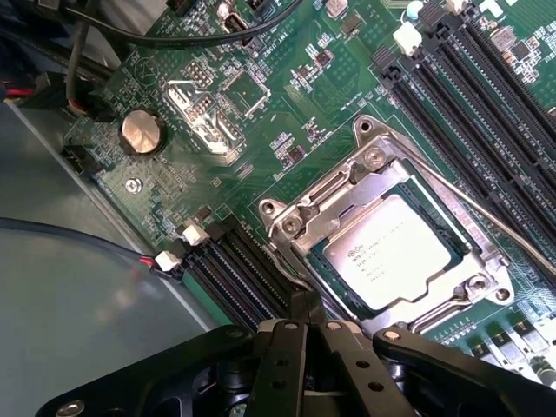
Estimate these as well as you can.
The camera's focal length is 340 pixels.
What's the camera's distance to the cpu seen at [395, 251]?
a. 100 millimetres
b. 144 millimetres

b

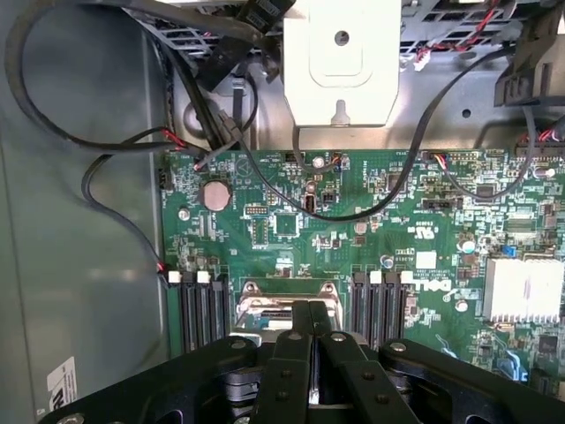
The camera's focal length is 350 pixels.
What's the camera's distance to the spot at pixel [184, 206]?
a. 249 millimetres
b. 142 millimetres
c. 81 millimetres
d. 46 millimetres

a

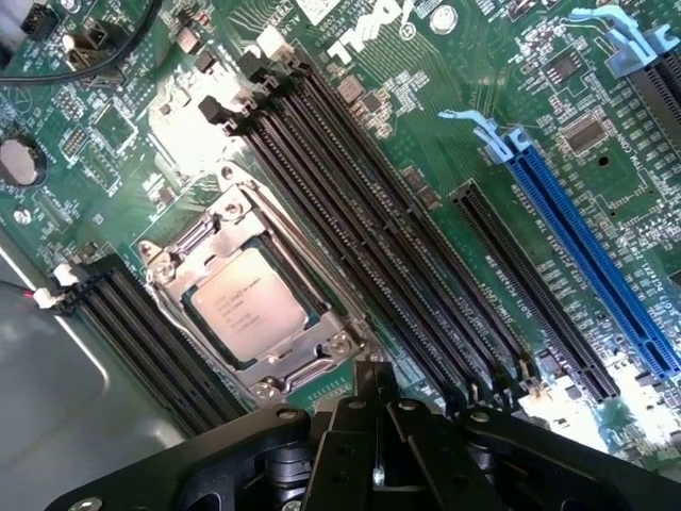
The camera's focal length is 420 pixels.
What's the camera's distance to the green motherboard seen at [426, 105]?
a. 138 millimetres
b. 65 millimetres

a

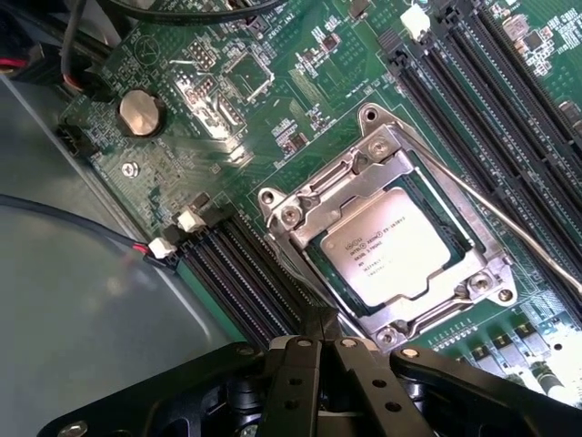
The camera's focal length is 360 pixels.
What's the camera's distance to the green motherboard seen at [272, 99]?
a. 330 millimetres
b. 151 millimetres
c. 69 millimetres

b

